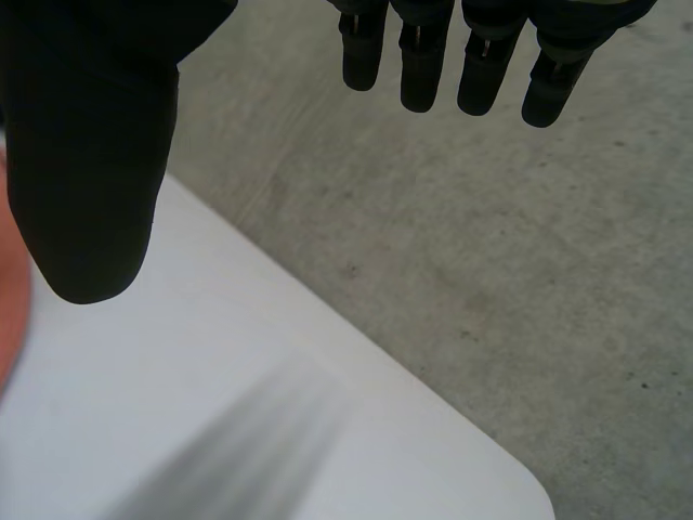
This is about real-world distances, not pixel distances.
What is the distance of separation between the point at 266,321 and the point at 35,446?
0.303 m

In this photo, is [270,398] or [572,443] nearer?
[270,398]

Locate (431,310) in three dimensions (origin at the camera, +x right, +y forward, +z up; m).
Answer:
(0.139, 0.670, -0.084)

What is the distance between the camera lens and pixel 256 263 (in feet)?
2.233

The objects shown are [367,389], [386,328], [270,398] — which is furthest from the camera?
[386,328]

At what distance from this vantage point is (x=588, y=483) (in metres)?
0.636

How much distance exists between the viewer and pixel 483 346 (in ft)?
2.145

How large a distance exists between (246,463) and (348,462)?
11.7 centimetres

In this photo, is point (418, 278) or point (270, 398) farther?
point (418, 278)

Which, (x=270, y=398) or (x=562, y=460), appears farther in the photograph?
(x=562, y=460)

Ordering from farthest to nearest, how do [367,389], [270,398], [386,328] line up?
[386,328]
[367,389]
[270,398]

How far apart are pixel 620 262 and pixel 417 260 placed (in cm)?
27.9

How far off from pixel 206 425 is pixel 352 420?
0.606 ft

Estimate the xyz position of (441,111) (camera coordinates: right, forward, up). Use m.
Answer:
(0.144, 0.623, 0.213)

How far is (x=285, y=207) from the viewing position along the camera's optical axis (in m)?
0.719

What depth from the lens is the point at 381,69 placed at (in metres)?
0.640

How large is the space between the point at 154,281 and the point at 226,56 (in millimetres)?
433

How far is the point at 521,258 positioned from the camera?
62.0 centimetres

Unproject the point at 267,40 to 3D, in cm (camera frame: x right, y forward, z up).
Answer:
(-12.1, 68.6, 34.9)

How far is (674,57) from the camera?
53.3cm

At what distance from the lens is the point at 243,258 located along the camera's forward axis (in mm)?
667

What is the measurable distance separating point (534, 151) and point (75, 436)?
0.608 m

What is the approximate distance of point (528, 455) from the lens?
0.656 meters
